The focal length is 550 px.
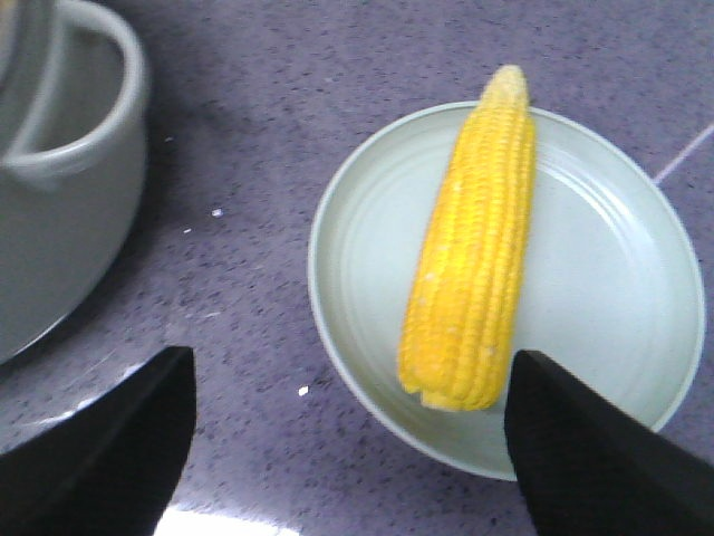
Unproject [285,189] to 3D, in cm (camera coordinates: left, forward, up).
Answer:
(4.3, 32.4, 3.6)

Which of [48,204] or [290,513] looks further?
[290,513]

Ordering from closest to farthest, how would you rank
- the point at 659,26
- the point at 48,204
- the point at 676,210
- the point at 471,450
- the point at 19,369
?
1. the point at 48,204
2. the point at 471,450
3. the point at 19,369
4. the point at 676,210
5. the point at 659,26

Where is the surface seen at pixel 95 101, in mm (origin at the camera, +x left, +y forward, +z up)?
(103, 219, 59)

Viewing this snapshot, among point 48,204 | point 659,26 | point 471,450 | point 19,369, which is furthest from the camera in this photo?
point 659,26

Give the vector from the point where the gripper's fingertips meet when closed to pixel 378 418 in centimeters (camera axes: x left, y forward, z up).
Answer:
(-0.9, 13.5, -4.7)

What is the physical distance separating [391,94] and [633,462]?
0.986ft

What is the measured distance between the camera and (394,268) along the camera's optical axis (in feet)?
0.987

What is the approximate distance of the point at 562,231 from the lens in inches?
12.18

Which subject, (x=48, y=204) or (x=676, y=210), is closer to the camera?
(x=48, y=204)

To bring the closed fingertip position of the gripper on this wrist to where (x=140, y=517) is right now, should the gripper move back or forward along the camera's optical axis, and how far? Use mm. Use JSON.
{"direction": "back", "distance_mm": 30}

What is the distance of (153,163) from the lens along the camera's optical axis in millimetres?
326

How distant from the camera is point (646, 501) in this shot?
0.069 metres

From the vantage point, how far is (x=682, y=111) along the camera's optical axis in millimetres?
352

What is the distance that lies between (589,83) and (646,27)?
6.5 centimetres

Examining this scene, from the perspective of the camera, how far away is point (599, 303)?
0.296 m

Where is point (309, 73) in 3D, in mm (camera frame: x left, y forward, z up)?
(31, 352, 112)

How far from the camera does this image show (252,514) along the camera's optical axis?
0.871ft

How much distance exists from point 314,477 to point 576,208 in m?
0.201

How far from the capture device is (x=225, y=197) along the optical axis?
0.320 m

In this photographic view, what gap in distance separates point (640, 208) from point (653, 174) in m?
0.046

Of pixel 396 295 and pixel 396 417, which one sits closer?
pixel 396 417

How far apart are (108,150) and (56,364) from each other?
145 millimetres

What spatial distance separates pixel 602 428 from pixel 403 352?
17.6 centimetres

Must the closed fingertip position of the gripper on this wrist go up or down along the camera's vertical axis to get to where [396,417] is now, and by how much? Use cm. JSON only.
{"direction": "down", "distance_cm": 4.8}

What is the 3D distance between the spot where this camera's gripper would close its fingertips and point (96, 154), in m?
0.134

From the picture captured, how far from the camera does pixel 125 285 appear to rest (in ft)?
0.984
